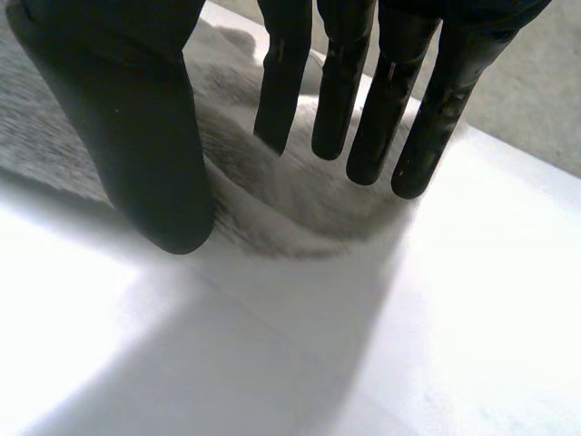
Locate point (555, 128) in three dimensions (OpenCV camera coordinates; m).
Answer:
(0.389, -0.126, 0.514)

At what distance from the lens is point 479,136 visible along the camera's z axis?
0.532m

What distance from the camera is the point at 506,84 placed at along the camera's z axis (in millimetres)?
522

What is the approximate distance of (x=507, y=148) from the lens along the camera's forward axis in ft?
1.717

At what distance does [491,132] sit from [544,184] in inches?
5.18

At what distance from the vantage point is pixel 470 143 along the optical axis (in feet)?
1.636

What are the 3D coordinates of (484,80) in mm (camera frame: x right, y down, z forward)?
(296, -202, 532)

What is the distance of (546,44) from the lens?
0.483m

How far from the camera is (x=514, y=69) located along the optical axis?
0.510 m

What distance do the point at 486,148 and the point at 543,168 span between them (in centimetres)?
8.7

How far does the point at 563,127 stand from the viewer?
0.509 meters

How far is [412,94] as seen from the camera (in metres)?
0.579

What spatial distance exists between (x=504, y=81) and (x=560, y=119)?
0.311ft

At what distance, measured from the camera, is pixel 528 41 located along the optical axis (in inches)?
19.31

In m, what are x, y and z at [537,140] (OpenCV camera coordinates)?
(0.374, -0.112, 0.529)
